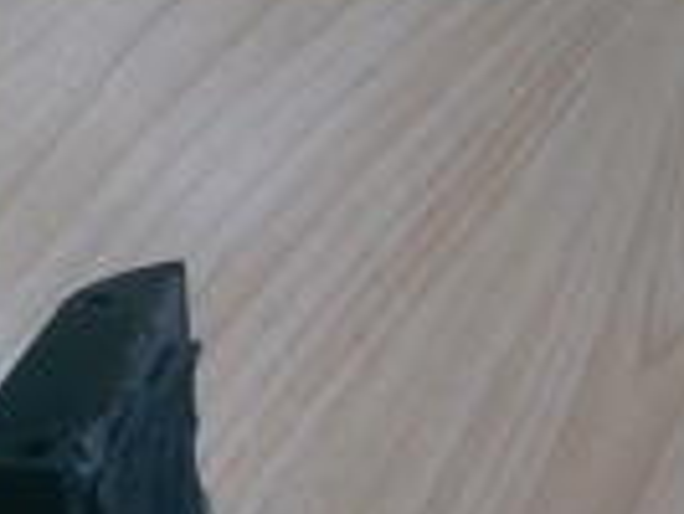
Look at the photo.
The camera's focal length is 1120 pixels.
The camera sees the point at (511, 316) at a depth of 23.2 cm.
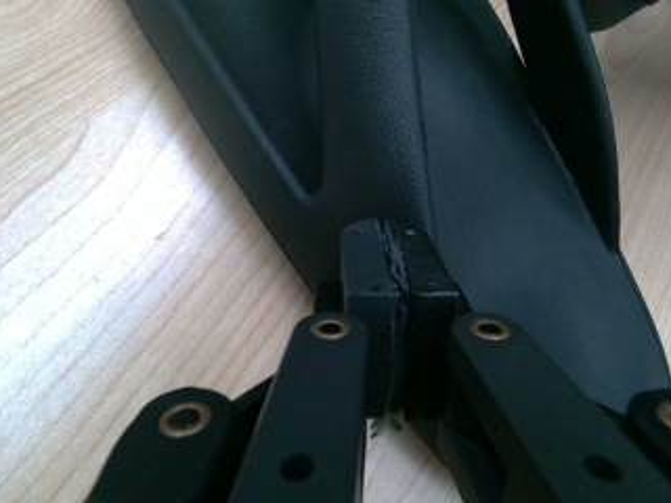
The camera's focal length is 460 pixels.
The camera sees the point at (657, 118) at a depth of 21.5 cm.
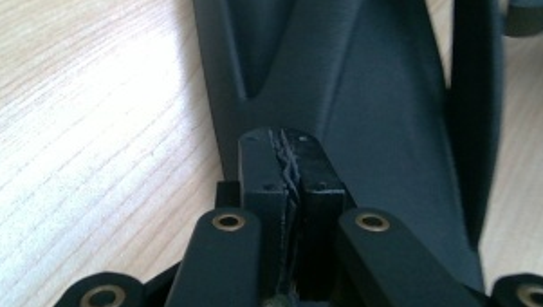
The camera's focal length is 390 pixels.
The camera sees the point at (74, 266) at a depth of 12.5 cm.
